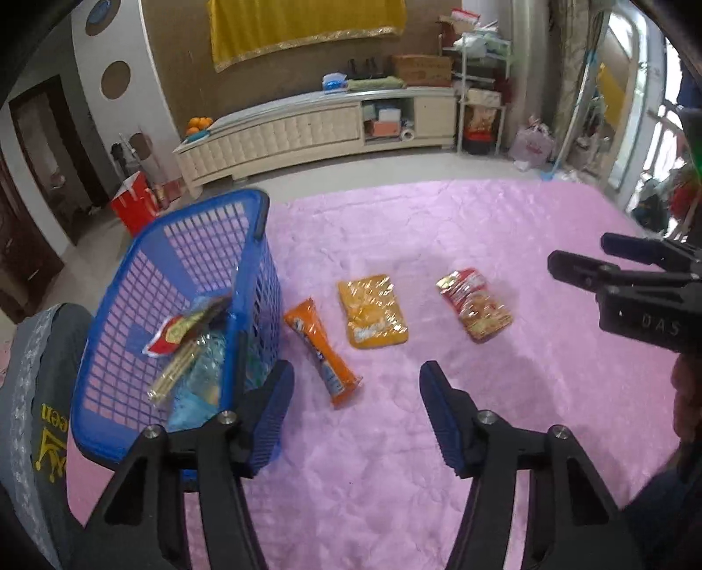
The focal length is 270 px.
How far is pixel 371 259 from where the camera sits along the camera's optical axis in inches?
12.65

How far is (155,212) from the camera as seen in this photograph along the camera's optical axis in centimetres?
131.3

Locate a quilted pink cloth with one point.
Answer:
(439, 460)

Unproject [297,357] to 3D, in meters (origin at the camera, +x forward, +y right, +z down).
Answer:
(0.251, -0.055, 0.061)

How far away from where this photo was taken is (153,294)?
246 millimetres

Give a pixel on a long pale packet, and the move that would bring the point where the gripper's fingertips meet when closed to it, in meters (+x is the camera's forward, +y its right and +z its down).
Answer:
(173, 372), offset (0.058, -0.157, 0.034)

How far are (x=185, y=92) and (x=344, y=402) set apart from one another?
6.532 ft

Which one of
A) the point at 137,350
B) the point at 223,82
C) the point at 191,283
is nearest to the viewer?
the point at 137,350

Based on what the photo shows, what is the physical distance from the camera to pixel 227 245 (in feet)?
0.90

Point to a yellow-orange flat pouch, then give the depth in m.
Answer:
(372, 311), 0.271 m

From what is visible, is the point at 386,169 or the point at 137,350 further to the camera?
the point at 386,169

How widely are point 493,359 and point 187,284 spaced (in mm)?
363

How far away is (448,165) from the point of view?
1.30 meters

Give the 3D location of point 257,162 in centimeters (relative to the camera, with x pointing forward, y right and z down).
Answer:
(132.7, -55.6, -75.6)

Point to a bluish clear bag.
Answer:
[198,386]

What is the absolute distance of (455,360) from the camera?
0.765 ft

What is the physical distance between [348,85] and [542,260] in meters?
1.36

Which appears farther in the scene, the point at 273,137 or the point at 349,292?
the point at 273,137

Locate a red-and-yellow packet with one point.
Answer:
[175,331]

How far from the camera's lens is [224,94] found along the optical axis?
3.945 ft

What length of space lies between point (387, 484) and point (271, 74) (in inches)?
73.93

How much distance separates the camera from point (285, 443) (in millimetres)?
199

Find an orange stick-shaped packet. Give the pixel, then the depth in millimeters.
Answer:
[323,350], 230 millimeters
